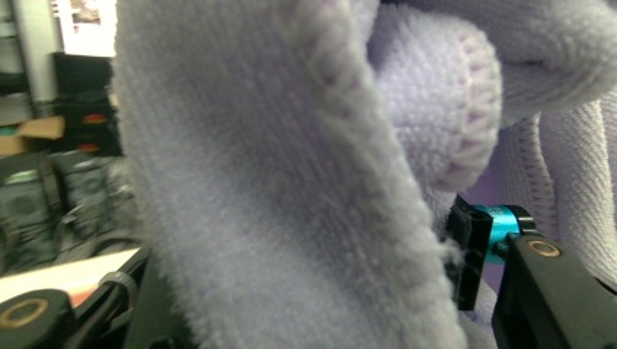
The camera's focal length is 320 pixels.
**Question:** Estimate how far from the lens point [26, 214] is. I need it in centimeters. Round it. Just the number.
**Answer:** 86

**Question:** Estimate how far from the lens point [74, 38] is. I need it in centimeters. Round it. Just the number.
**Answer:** 144

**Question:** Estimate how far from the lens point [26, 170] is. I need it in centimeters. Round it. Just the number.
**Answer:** 88

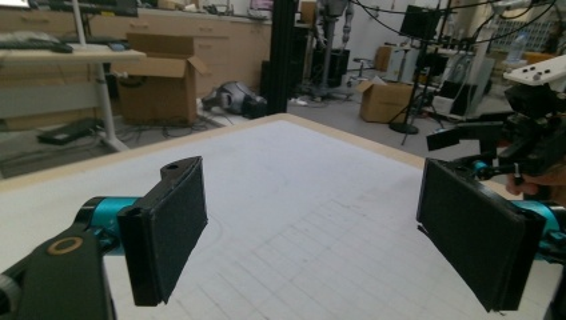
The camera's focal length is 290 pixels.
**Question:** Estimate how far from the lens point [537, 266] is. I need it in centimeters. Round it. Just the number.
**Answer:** 29

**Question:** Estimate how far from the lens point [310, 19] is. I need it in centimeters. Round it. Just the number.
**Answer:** 355

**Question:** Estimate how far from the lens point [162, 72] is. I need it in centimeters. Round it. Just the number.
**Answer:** 203

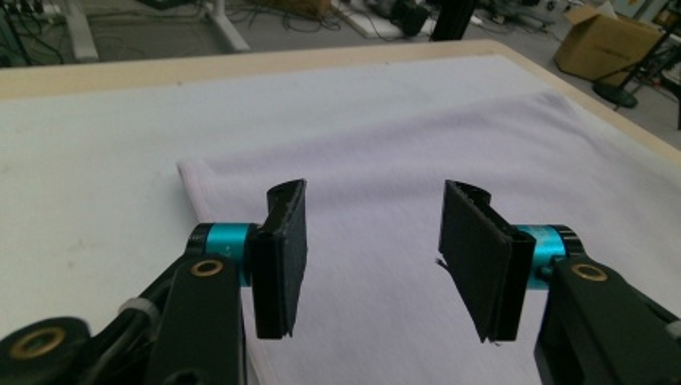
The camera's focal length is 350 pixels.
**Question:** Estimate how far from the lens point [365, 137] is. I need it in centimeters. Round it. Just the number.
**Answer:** 26

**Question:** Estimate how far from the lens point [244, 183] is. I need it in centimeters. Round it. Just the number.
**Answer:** 20

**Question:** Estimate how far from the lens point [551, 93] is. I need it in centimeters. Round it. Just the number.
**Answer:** 39

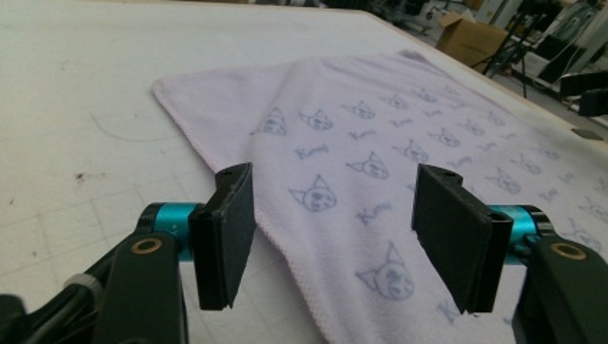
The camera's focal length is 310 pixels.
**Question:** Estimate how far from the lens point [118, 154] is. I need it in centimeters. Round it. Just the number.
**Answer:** 17

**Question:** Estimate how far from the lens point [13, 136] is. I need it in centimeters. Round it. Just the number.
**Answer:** 16

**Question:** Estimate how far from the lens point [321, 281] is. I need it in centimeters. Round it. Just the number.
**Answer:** 15

